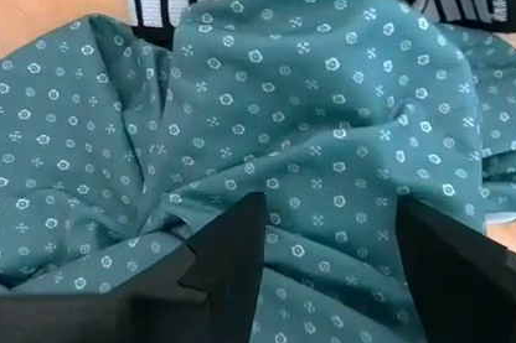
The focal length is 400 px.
Q: Please report the distance between the fingertips and the teal dotted cloth seen at column 268, row 115.
A: Distance is 3.2 cm.
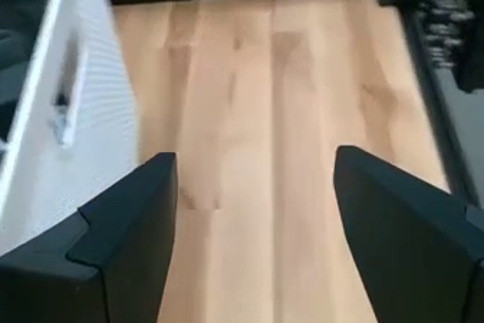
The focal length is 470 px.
Q: Please report the distance between the fingertips and the white bin seen at column 65, row 46.
A: Distance is 20.6 cm.
